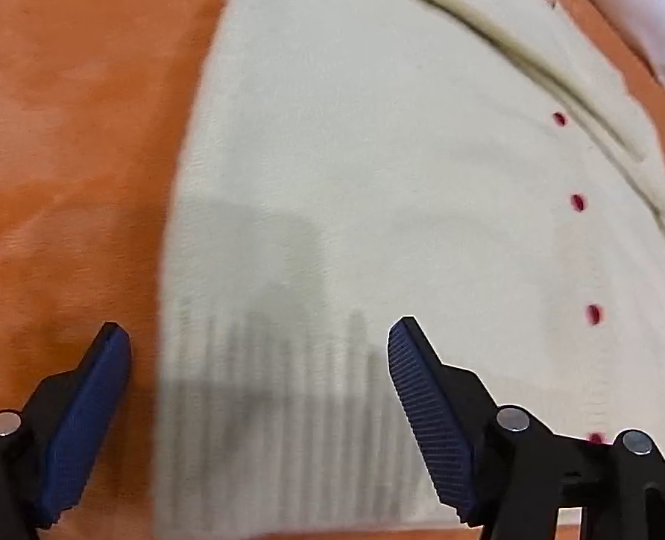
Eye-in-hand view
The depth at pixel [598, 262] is 0.279m.
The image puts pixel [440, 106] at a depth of 0.236m.
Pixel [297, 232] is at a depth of 0.164m.
